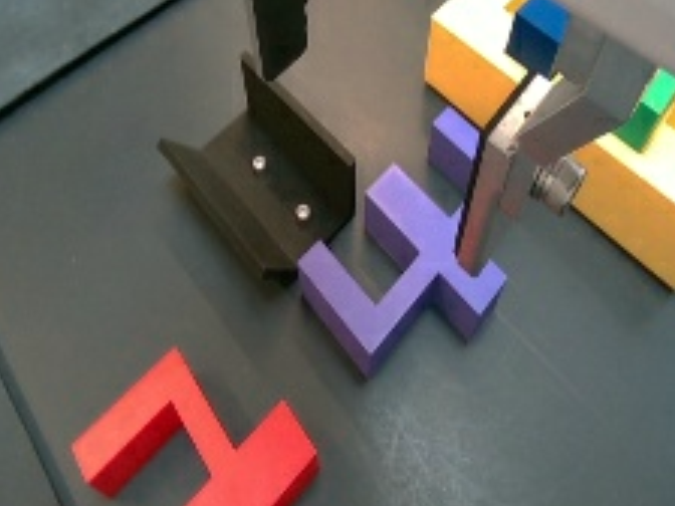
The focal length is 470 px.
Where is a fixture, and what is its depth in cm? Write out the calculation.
Position in the image: (263, 185)
Endpoints: (222, 131), (326, 240)
Size in pixels = sqrt((326 - 222)^2 + (240 - 131)^2) = 151 px
Real size ≈ 11.7 cm
Distance from the camera = focal length * real size / size in pixels = 470 * 11.7 / 151 = 36.4 cm
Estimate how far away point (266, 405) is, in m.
0.30
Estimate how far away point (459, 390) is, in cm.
30.2
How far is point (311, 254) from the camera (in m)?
0.31
